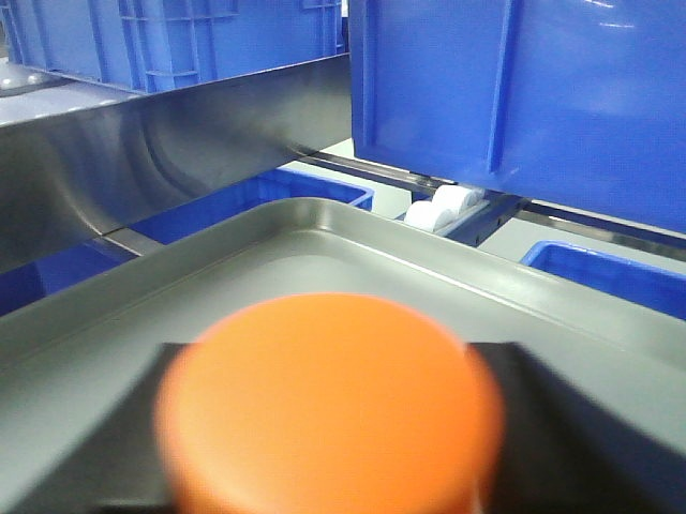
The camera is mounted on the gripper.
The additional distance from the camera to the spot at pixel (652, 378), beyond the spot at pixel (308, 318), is 11.8 centimetres.
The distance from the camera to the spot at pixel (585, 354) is 22.0 centimetres.
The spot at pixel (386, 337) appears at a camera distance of 8.7 centimetres.
